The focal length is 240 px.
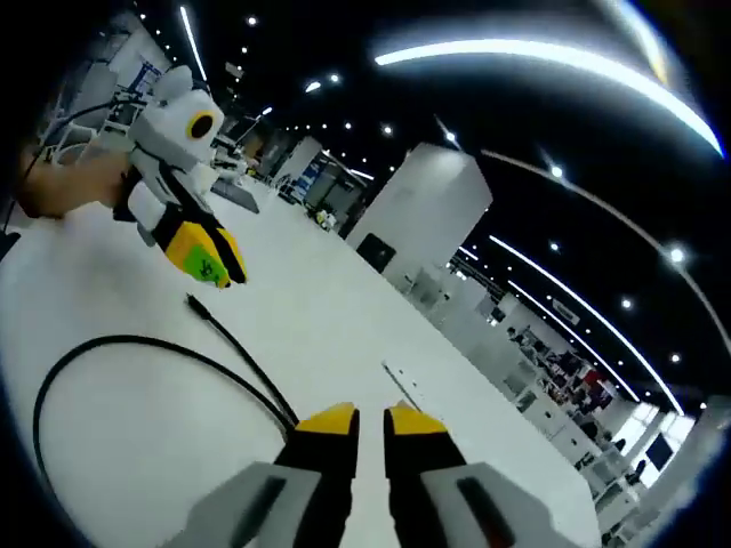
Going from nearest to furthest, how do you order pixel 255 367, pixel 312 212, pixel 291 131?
pixel 255 367, pixel 312 212, pixel 291 131

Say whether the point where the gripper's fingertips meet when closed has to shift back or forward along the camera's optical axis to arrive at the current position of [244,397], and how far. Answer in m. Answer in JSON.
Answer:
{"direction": "forward", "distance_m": 0.046}

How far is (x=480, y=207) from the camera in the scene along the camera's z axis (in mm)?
3402

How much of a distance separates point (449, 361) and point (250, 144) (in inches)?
237.89

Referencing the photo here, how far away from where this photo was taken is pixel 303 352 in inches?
11.54

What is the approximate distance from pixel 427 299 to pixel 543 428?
186.7 centimetres

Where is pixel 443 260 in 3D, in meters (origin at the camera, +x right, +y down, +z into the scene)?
(1.145, -0.456, 3.514)

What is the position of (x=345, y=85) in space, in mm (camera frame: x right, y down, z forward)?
(-406, -3663, 3092)

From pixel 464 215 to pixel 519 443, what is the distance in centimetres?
343.0

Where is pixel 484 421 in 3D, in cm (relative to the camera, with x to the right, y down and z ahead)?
(26.2, 29.5, 43.8)

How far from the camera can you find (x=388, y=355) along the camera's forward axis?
0.45 m

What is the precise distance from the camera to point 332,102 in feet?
12.65

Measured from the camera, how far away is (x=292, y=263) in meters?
0.55

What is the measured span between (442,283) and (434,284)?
0.09 metres

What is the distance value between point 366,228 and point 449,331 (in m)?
2.59

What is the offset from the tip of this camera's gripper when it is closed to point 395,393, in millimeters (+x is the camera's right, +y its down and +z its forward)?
(31, 102, 217)

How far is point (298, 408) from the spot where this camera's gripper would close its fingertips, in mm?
126

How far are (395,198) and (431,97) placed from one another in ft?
5.37

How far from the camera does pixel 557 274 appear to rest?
13.050 ft

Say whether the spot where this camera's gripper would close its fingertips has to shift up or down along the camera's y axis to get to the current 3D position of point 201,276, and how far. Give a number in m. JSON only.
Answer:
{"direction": "up", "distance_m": 0.065}

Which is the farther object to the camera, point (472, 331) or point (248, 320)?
point (472, 331)

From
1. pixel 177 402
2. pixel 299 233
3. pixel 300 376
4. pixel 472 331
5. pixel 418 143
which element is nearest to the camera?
pixel 177 402

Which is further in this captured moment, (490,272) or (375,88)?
(490,272)

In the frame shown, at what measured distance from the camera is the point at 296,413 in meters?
0.20

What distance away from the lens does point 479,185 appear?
3.17 m

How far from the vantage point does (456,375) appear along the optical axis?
0.61 metres
